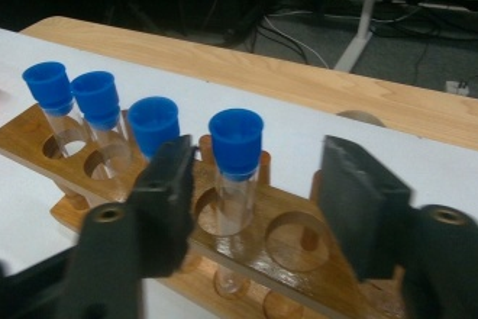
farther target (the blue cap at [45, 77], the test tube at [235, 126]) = The blue cap
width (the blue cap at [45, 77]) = 0.6 in
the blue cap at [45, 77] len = 0.9 in
